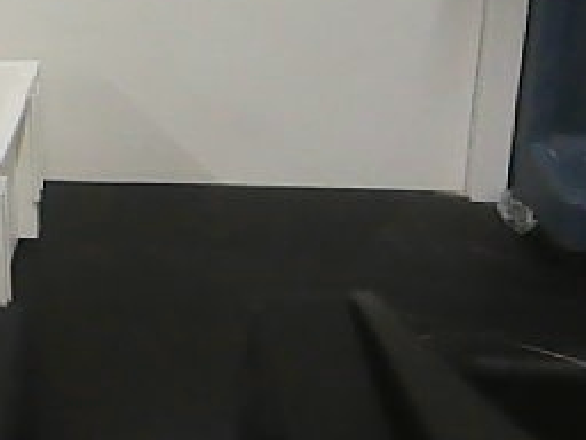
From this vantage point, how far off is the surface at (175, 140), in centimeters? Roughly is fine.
80cm
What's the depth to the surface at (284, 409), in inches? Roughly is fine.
4in
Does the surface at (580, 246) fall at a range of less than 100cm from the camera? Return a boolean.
true
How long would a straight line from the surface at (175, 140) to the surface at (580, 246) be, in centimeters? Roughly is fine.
27cm
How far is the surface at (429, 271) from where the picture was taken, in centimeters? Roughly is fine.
72cm
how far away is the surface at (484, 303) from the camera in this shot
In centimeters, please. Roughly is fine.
69cm
